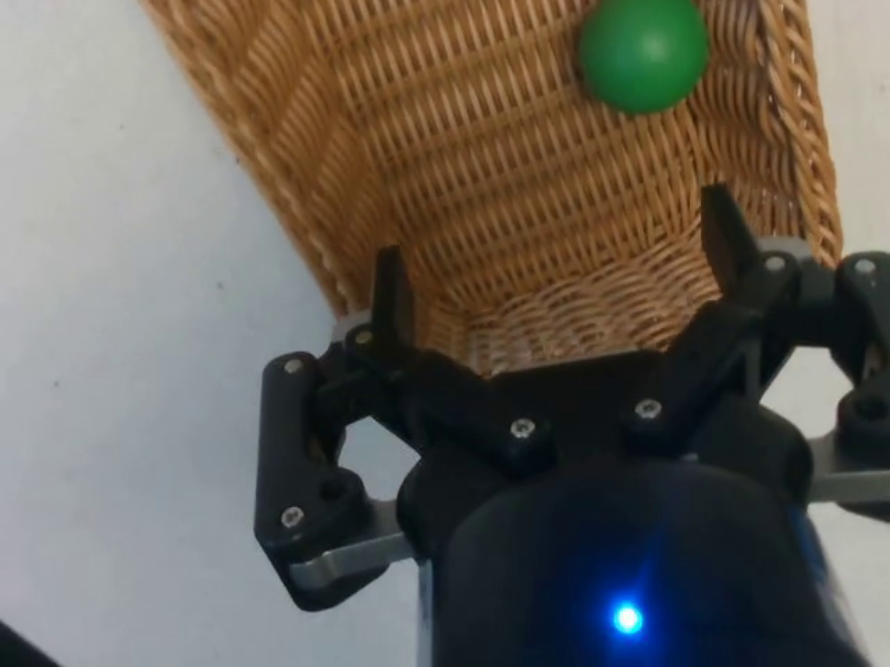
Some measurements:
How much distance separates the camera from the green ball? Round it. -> About 0.30 m.
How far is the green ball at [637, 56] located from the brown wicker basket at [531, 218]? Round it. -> About 0.09 m.
